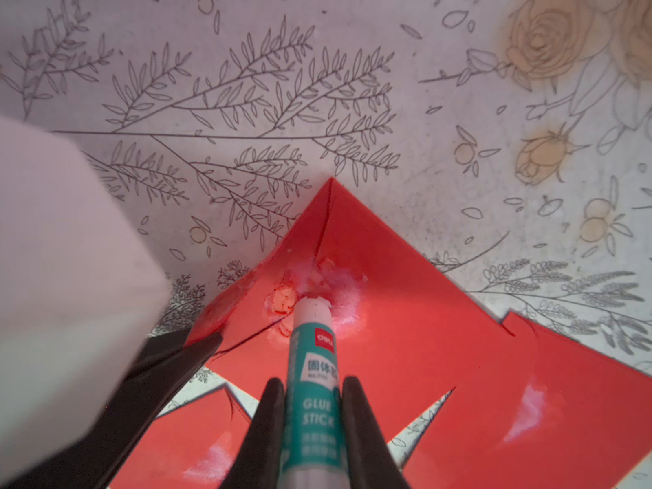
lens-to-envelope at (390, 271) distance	12.8 centimeters
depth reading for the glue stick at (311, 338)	9.2 centimeters
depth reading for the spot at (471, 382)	14.9 centimeters
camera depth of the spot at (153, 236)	11.1 centimeters
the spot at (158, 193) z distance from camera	10.5 centimeters
